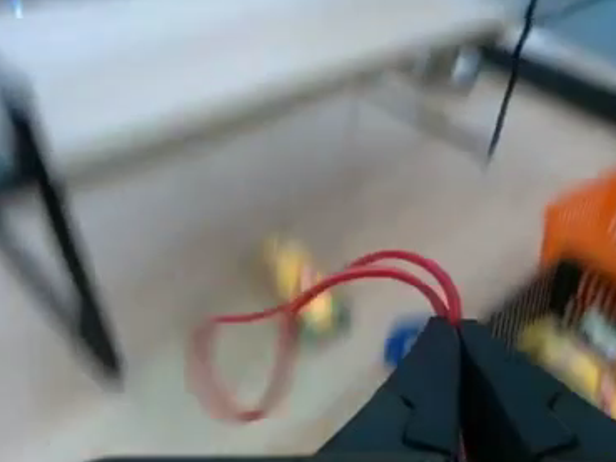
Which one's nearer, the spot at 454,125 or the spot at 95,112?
The spot at 95,112
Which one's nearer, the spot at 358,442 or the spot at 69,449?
The spot at 358,442
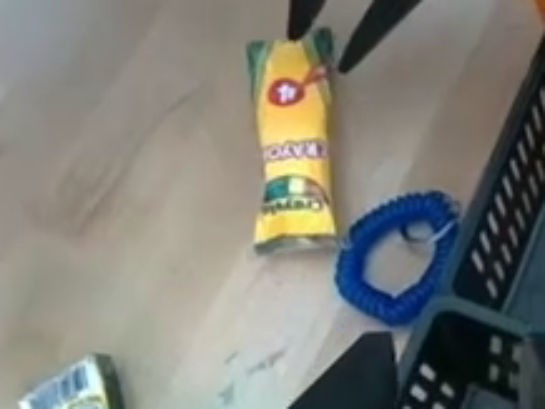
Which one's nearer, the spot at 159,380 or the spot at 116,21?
The spot at 159,380
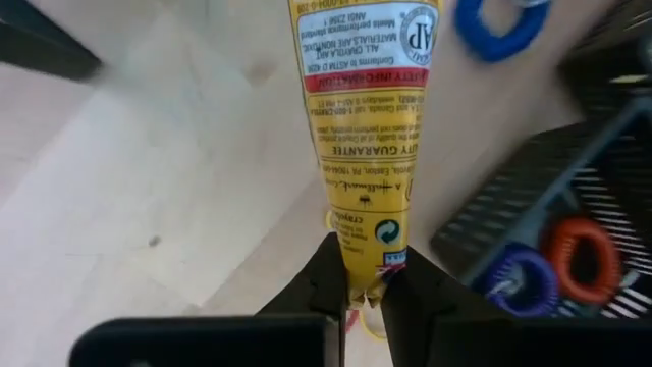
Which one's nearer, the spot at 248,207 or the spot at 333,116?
The spot at 333,116
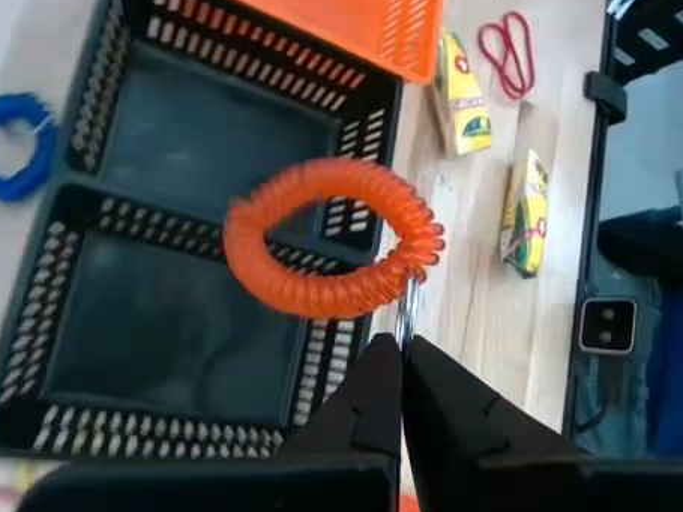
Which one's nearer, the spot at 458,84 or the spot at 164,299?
The spot at 164,299
